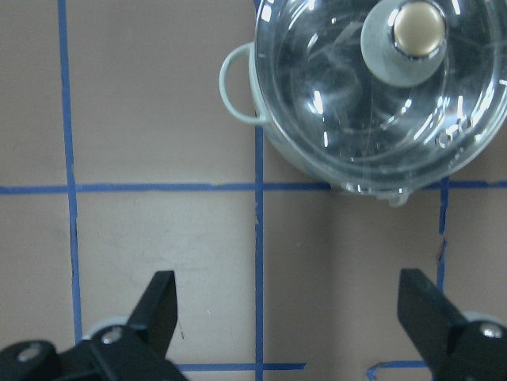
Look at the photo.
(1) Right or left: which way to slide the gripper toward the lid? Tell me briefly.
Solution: Pretty sure it's right.
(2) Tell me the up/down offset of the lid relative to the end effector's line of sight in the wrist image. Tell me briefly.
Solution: A correction of 2.7 in up.
